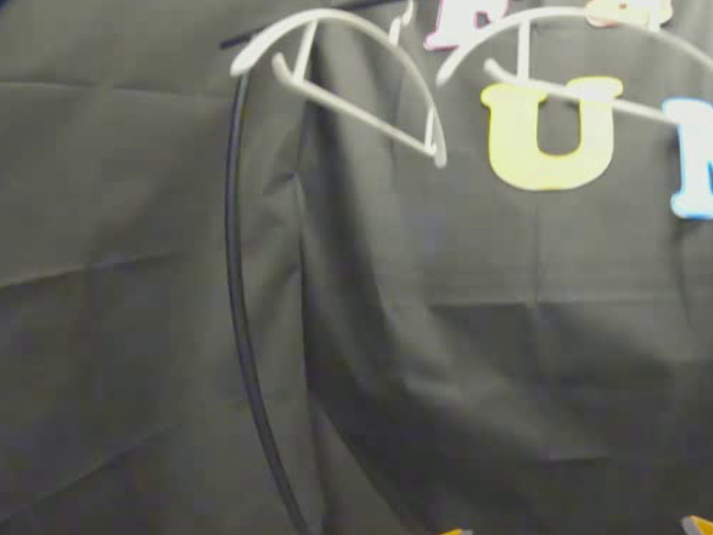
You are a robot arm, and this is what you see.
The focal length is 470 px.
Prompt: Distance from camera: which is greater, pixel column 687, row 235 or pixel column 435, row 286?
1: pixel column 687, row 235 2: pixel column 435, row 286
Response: 2

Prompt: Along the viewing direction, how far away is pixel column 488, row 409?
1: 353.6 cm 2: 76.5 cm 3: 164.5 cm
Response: 2

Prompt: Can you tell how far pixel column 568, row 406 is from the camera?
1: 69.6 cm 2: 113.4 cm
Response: 1

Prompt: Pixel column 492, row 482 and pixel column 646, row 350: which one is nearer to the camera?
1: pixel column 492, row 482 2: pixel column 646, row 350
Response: 2

